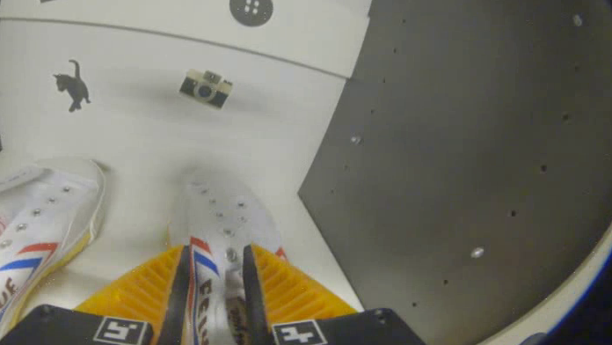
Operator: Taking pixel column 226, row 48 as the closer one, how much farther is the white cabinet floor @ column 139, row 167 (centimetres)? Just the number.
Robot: 3.4
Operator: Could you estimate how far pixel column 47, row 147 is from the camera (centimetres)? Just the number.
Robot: 18.4
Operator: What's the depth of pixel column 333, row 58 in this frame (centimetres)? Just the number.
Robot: 25.3
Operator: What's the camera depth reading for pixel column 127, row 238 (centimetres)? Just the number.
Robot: 17.6
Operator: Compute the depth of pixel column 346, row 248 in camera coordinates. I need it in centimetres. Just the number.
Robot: 25.4
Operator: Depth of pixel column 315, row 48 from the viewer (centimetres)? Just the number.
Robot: 23.9
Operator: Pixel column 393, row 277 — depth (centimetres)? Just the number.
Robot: 19.7
